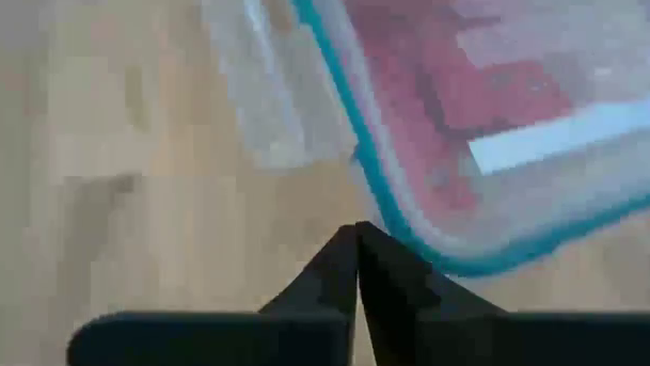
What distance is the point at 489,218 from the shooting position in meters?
0.165

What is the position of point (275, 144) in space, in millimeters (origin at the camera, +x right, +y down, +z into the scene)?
(-23, -18, 160)

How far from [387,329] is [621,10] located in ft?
0.965

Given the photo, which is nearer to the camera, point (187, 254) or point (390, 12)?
point (187, 254)

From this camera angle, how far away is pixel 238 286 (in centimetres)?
14.2

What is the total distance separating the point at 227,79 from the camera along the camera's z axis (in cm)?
16.8

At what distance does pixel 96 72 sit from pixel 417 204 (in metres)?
0.167

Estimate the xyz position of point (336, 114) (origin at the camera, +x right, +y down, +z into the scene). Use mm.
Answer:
(6, -33, 169)

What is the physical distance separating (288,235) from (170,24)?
12.8 centimetres

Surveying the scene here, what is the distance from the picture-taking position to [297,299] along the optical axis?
61mm

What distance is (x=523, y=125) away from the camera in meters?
0.187

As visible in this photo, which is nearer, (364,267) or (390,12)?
(364,267)

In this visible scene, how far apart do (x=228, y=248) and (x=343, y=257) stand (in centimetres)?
8.2

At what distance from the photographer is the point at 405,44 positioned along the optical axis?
0.628 feet

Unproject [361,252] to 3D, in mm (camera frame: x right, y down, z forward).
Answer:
(9, 18, 88)

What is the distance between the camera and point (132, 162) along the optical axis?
154 millimetres

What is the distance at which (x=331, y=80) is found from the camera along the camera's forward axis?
0.175m

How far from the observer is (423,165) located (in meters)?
0.167

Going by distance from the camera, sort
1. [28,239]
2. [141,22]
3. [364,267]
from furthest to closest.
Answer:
[141,22] → [28,239] → [364,267]

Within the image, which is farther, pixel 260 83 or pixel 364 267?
pixel 260 83

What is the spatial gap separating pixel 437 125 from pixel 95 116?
164mm

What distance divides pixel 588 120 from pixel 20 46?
0.995ft

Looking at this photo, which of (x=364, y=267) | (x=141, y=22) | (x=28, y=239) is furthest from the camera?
(x=141, y=22)
